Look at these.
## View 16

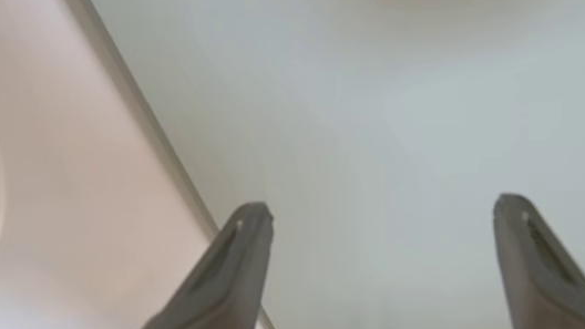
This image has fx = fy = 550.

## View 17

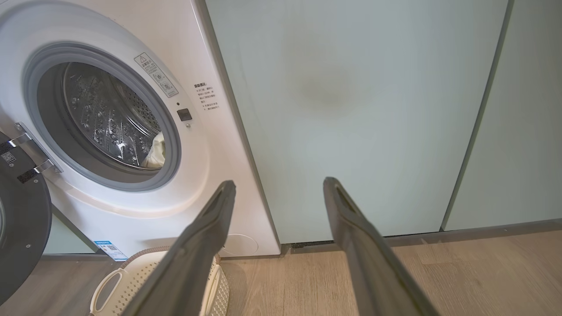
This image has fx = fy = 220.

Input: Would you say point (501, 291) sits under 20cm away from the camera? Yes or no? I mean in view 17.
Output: no
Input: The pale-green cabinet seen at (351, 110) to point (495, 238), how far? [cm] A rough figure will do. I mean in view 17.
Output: about 62cm
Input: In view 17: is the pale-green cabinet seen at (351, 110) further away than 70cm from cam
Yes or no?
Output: no
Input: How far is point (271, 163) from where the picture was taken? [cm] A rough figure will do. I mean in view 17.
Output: about 44cm
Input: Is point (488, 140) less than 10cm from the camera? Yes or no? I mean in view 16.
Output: no
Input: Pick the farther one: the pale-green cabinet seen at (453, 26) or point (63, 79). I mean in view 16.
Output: point (63, 79)
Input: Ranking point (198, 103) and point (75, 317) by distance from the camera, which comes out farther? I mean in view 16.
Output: point (75, 317)
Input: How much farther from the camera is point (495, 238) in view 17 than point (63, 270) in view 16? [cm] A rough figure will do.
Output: 16cm
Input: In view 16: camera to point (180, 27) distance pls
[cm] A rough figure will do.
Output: about 29cm
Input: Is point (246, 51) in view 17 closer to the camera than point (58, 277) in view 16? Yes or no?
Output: yes
